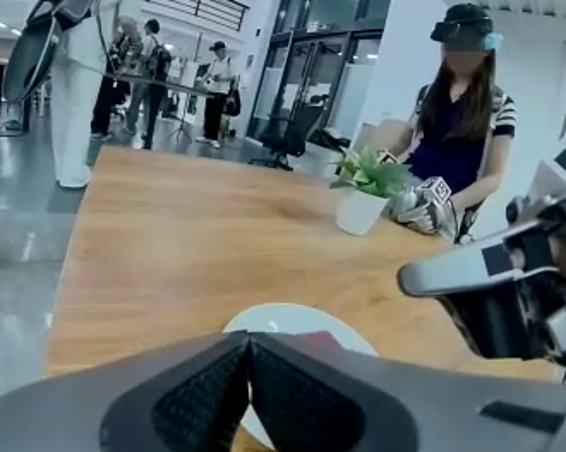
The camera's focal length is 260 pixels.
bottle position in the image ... No bottle in this image
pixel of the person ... 462,113
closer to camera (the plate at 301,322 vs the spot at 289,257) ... The plate at 301,322
